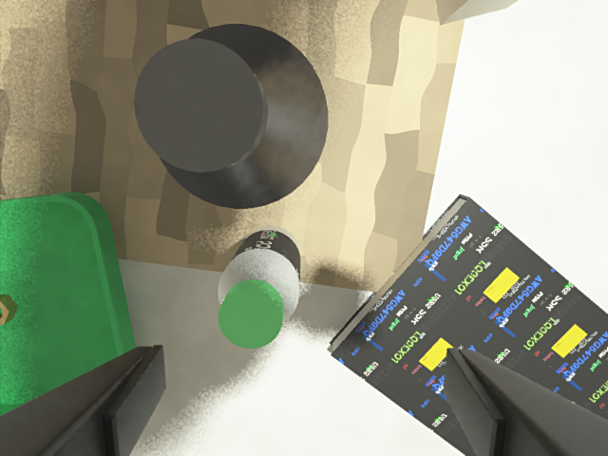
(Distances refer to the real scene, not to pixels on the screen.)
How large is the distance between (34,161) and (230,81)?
0.855 feet

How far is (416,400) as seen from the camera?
1.017ft

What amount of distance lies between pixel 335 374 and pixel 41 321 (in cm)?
22.5

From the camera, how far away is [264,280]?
209 millimetres

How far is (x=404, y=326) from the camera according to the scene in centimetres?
29.8

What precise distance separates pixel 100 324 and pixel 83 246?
6.0 cm

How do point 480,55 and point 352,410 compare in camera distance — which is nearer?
point 480,55

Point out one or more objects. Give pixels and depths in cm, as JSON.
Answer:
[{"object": "tray", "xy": [58, 294], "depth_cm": 31.0}, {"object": "bottle", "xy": [228, 114], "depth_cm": 9.8}, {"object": "book", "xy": [481, 313], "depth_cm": 29.6}]

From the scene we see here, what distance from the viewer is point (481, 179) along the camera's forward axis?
297 millimetres

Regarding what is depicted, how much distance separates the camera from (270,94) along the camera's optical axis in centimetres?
12.2

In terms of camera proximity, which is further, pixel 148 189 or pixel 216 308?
pixel 216 308

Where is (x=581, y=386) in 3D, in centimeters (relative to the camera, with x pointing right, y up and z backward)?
(20.2, -11.5, -30.7)

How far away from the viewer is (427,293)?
0.293m

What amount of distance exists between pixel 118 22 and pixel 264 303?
21.4cm

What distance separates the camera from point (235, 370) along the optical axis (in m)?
0.328

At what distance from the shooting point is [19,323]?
0.315 metres

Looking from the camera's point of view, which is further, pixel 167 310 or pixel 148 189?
pixel 167 310

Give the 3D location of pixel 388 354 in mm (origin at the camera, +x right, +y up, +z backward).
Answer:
(60, -91, -303)
